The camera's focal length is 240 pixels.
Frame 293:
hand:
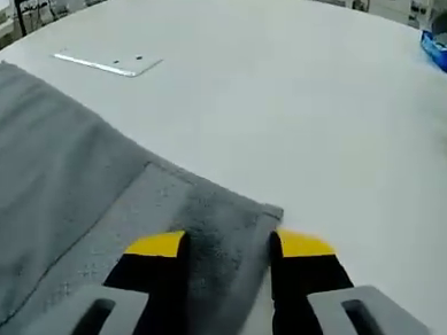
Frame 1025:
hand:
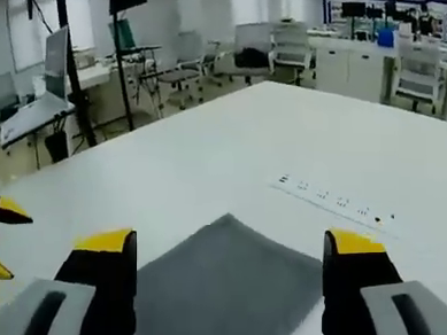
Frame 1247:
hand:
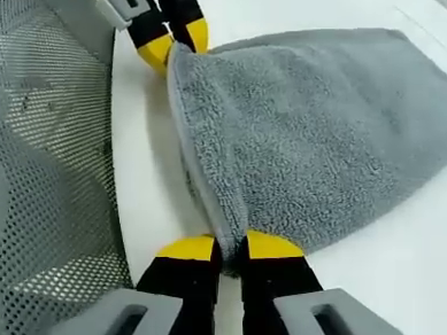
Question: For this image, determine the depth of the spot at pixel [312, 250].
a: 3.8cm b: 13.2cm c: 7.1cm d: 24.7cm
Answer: b

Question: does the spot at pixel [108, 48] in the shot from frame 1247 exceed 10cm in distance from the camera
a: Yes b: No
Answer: a

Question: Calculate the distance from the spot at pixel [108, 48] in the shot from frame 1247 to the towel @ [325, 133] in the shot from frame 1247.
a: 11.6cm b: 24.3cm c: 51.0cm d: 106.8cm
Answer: b

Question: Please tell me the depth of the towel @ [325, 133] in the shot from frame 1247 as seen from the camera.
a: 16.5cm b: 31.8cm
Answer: a

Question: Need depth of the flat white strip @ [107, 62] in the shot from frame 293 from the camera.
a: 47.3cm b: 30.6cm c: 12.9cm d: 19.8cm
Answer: b

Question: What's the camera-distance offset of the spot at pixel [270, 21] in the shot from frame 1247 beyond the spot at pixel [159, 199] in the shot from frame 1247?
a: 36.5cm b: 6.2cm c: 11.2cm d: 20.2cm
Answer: c

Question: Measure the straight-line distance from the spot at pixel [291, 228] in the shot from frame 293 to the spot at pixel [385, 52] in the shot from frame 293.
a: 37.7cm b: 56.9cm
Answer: a

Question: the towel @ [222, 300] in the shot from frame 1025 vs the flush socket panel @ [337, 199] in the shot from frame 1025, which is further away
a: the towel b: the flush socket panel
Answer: b

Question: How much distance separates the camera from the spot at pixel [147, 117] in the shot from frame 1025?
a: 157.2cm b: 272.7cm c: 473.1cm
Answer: b

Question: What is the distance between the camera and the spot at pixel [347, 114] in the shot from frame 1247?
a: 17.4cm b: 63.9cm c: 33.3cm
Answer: a

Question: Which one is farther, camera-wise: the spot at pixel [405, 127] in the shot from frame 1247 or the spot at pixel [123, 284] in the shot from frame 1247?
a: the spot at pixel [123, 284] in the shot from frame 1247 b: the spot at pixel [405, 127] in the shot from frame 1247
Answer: b

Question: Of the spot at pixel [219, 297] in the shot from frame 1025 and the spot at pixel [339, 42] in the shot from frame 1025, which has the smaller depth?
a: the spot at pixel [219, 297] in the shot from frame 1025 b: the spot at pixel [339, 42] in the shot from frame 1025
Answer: a

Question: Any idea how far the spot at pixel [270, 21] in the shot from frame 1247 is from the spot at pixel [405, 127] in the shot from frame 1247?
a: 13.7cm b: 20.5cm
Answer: b

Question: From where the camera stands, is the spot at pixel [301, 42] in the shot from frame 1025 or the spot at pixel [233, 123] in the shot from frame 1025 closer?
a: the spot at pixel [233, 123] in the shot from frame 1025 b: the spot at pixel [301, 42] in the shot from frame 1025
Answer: a

